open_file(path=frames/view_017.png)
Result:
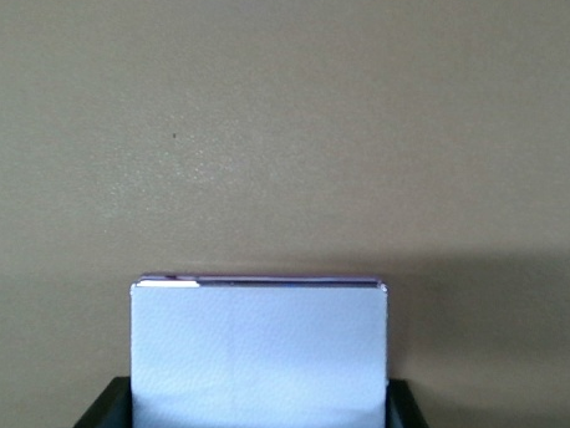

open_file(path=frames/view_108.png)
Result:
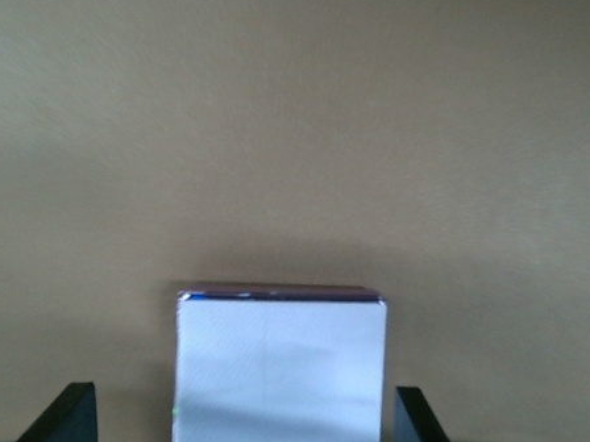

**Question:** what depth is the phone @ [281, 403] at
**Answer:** Somewhere near 184 millimeters.

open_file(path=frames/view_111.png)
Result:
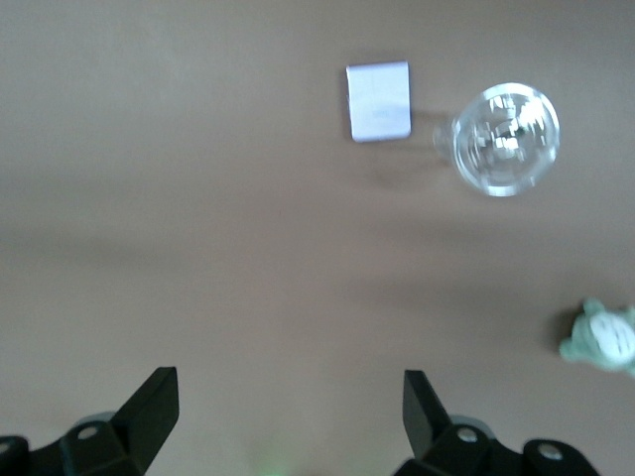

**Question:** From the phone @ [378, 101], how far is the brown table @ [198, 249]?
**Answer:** Just about 310 millimeters.

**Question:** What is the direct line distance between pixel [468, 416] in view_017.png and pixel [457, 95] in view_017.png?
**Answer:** roughly 99 millimeters

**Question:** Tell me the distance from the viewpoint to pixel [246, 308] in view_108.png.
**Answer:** I'd estimate 177 millimeters.

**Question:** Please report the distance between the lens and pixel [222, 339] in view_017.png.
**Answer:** Around 139 millimeters.

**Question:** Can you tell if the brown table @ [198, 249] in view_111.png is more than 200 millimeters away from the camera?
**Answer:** yes

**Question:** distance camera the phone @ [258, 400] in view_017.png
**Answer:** Estimated at 138 millimeters.

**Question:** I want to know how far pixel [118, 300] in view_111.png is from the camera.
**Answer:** 559 millimeters.

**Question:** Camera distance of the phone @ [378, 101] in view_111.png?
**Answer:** The camera is 470 millimeters from the phone @ [378, 101] in view_111.png.

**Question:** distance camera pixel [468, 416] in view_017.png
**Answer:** 144 millimeters.

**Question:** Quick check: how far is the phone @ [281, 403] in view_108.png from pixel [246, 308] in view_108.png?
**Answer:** It's about 38 millimeters.

